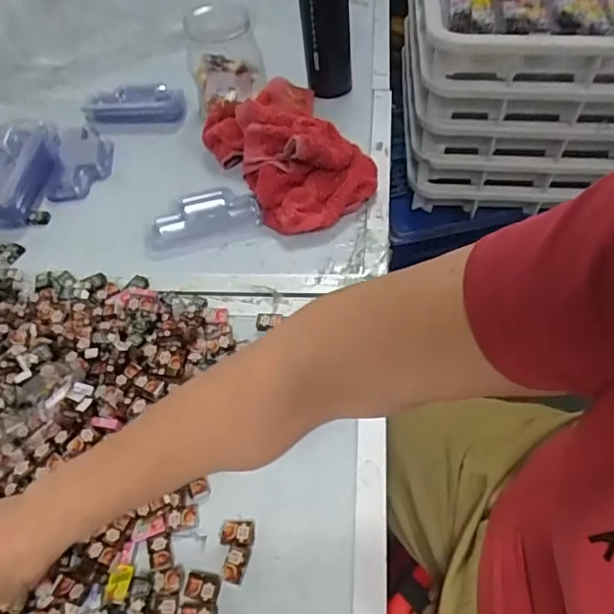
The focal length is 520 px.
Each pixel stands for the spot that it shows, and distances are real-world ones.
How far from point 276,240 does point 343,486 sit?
0.288 meters

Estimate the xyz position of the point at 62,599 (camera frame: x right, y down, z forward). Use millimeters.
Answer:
(-181, 217, 386)

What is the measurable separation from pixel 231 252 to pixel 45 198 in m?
0.252

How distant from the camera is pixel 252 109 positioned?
1.959 ft

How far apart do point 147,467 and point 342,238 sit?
1.130 feet

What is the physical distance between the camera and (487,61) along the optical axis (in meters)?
0.674

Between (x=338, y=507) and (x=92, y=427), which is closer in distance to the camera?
(x=338, y=507)

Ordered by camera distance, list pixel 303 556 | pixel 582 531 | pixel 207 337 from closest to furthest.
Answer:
pixel 582 531 → pixel 303 556 → pixel 207 337

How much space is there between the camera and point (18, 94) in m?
0.779

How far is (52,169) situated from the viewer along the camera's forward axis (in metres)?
0.668

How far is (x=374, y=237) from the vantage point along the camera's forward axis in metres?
0.576

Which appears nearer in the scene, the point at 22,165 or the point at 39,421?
the point at 39,421

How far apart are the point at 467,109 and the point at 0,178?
0.610 m

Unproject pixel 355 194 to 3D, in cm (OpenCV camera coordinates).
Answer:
(5.5, -12.6, 59.0)

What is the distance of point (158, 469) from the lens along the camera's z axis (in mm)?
321

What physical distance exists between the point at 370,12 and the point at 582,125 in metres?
0.360

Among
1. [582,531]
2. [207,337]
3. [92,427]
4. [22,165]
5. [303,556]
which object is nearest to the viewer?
[582,531]

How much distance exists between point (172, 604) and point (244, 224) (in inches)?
15.13

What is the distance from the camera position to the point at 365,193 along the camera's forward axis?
0.596m

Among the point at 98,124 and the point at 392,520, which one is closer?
the point at 392,520

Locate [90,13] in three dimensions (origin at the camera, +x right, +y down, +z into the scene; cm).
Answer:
(-33.0, -44.7, 80.4)

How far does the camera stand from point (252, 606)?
0.388 m

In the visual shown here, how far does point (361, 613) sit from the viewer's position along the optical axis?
0.378m
